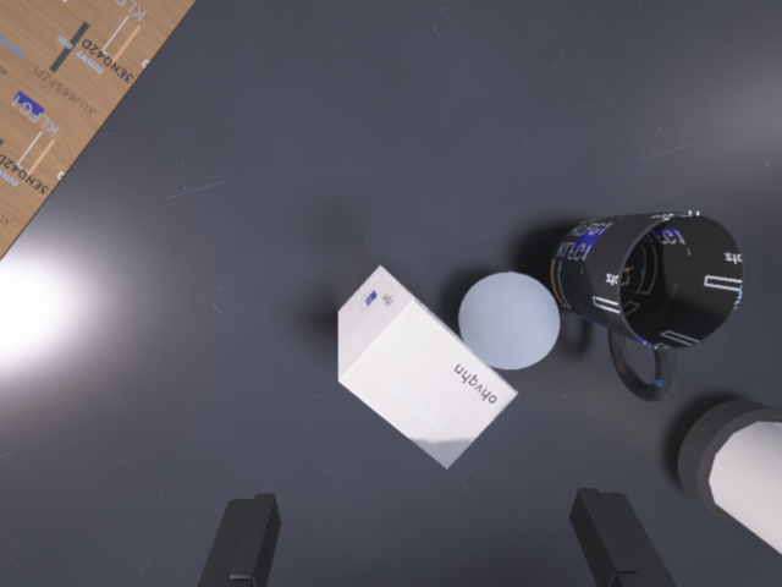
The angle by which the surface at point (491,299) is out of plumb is 34°.
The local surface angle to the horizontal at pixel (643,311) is 88°.
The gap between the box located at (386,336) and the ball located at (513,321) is 0.5 centimeters.
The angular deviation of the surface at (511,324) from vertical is 68°.
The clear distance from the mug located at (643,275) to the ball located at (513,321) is 1.5 centimeters.
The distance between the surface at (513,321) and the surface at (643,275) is 12.6 centimeters.
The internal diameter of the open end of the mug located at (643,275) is 6.8 centimeters.
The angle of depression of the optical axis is 78°.
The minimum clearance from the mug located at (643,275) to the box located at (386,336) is 7.5 centimeters.
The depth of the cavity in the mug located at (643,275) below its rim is 6.5 centimeters.
